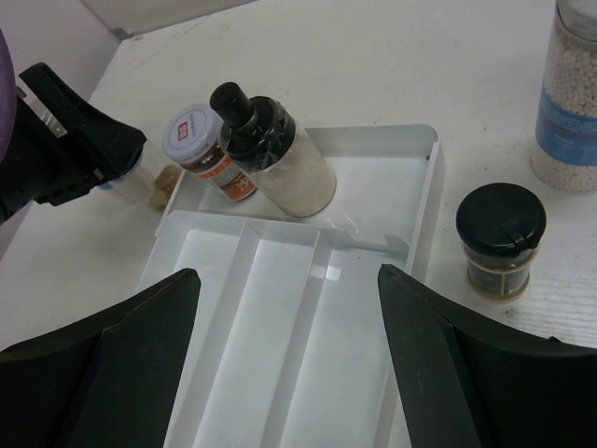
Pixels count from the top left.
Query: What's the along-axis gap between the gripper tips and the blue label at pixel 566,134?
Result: 10.3 cm
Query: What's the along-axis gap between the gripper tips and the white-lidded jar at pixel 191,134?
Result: 20.2 cm
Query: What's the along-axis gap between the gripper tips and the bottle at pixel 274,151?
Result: 14.3 cm
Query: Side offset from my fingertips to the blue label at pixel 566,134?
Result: Right: 16.8 cm
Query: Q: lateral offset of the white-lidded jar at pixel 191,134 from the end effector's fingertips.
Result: Left: 9.4 cm
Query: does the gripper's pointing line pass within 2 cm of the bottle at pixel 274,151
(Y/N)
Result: N
